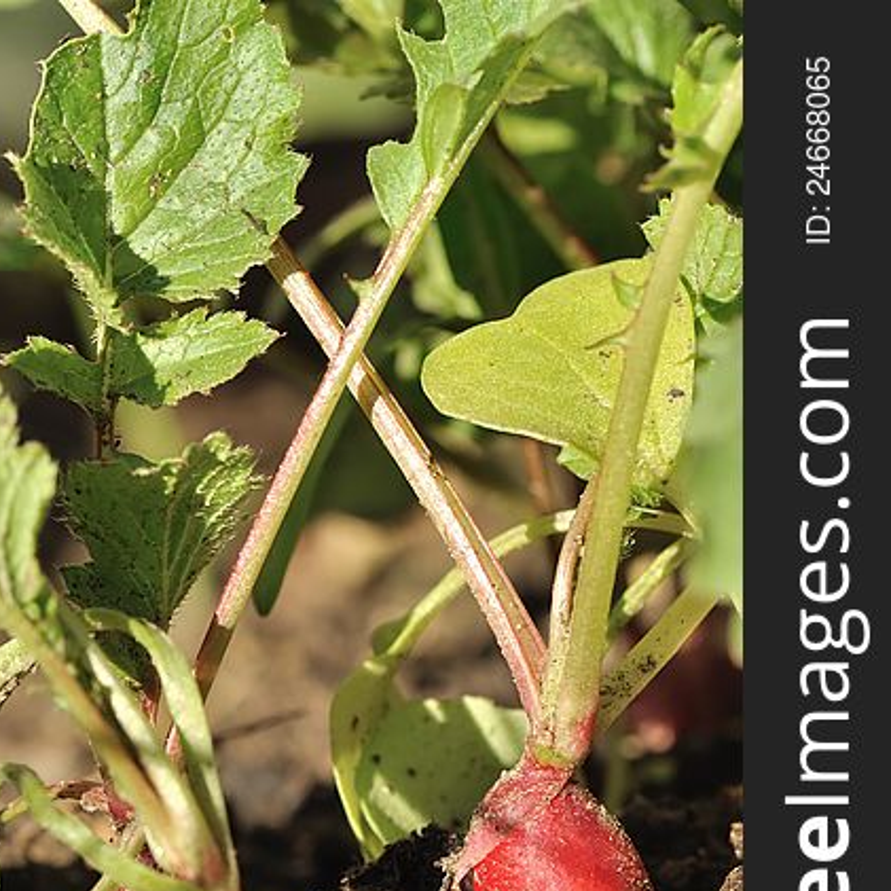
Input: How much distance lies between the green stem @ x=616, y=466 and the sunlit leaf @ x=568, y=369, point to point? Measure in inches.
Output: 1.3 in
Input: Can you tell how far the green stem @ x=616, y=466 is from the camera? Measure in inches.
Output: 12.7 in
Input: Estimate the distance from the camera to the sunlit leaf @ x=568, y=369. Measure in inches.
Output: 13.8 in
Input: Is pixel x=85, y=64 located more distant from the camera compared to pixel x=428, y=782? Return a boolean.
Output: false
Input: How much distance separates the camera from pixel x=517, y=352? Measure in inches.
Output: 13.9 in
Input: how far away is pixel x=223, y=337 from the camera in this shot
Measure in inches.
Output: 14.2 in
